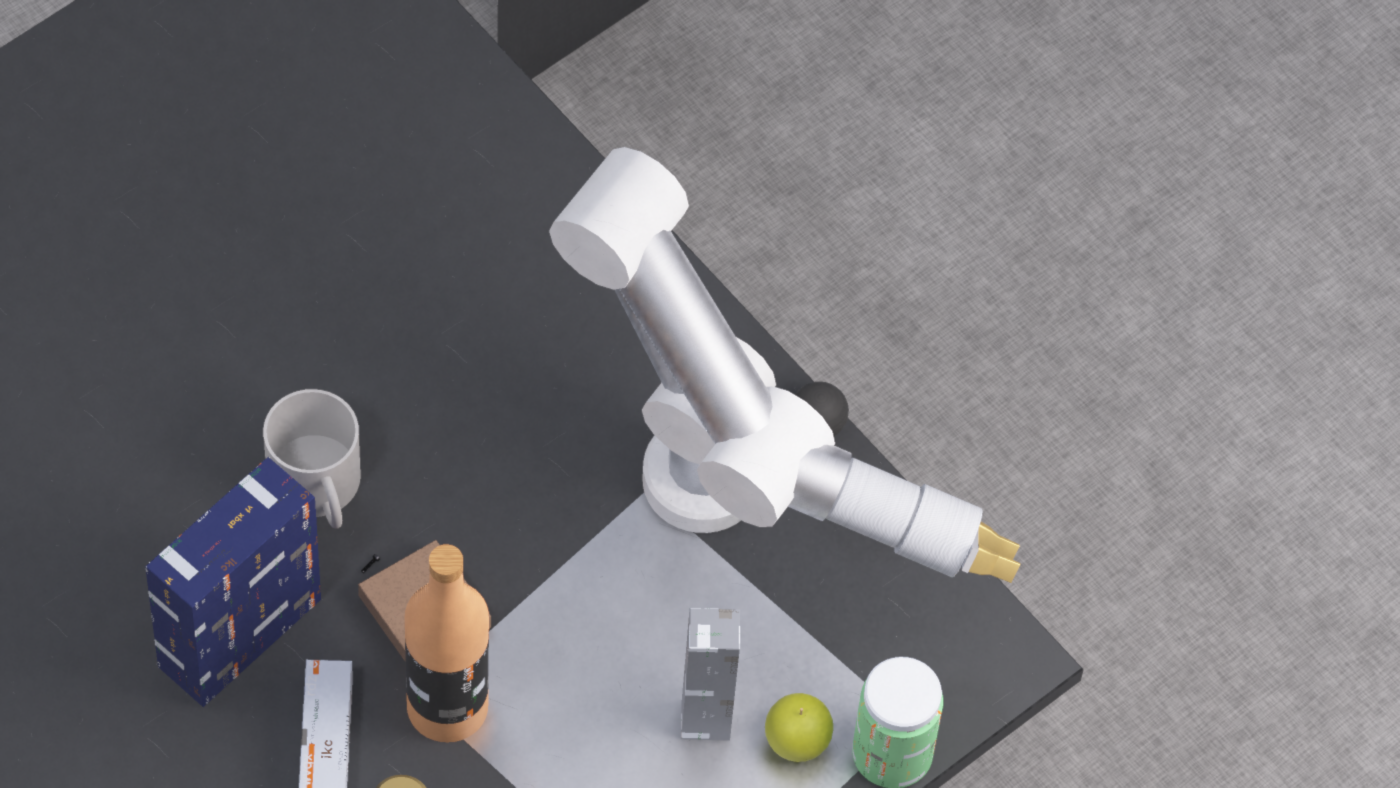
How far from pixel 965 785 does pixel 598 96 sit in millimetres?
958

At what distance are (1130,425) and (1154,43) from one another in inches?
20.23

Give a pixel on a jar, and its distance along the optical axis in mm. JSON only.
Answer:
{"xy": [897, 722], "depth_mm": 4529}

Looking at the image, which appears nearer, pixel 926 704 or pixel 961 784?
pixel 926 704

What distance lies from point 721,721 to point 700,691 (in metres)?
0.067

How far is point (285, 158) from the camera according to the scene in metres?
4.952

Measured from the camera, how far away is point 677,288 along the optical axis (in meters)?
4.461

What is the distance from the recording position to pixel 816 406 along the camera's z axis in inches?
188.12

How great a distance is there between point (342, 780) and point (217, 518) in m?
0.274

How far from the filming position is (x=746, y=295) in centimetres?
568.5

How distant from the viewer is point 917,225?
573.9cm

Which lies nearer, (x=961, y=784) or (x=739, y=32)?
(x=961, y=784)

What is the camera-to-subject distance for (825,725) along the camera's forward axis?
4.621 metres

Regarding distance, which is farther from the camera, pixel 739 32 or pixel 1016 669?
pixel 739 32

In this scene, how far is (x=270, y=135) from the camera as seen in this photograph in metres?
4.964

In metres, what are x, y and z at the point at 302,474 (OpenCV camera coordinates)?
(-0.373, 0.075, 4.686)

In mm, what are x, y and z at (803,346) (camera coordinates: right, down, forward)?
(117, -54, 5656)

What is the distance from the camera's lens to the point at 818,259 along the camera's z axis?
18.740 feet
